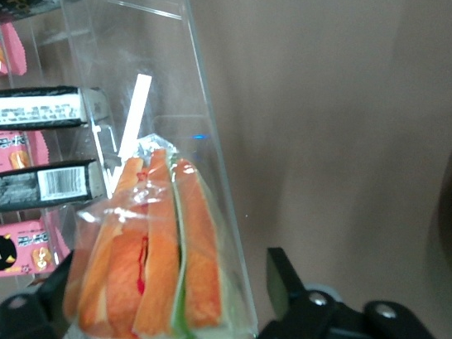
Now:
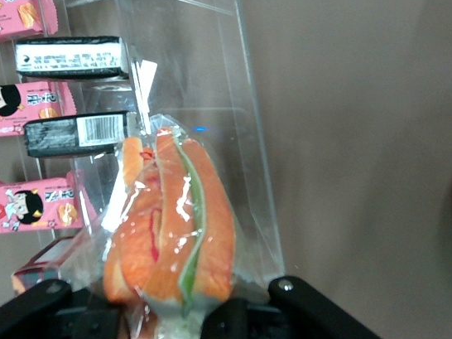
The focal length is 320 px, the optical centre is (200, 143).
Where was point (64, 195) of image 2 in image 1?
[37, 239]
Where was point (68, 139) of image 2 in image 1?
[29, 193]
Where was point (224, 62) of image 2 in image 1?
[200, 93]
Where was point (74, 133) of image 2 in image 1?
[36, 187]
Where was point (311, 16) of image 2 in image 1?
[286, 44]
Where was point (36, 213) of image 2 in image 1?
[10, 258]
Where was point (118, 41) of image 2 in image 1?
[77, 91]
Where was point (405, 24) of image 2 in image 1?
[381, 49]
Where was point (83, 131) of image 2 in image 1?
[44, 185]
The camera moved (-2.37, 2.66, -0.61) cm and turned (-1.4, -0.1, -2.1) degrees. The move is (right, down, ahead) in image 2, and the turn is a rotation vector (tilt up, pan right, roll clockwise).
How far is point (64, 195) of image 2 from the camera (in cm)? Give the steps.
Same point in image 1: (37, 239)
Lens distortion: small
Without the rotation = (37, 239) rotated by (1.4, 0.1, 2.1) degrees = (36, 224)
Shift in y = 224 − 195 = 29 px
Pixels from centre = 224 − 143 = 81 px
Depth = (focal length × move down − pixels from centre × move ahead) ÷ shift = (320 × 2.66 − 81 × (-0.61)) ÷ 29 = (851.2 − (-49.41)) ÷ 29 = 900.61 ÷ 29 = 31.1 cm
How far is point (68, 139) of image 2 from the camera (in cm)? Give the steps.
Same point in image 1: (29, 193)
Lens distortion: small
Without the rotation = (29, 193) rotated by (1.4, 0.1, 2.1) degrees = (29, 179)
Shift in y = 179 − 139 = 40 px
Pixels from centre = 179 − 143 = 36 px
Depth = (focal length × move down − pixels from centre × move ahead) ÷ shift = (320 × 2.66 − 36 × (-0.61)) ÷ 40 = (851.2 − (-21.96)) ÷ 40 = 873.16 ÷ 40 = 21.8 cm
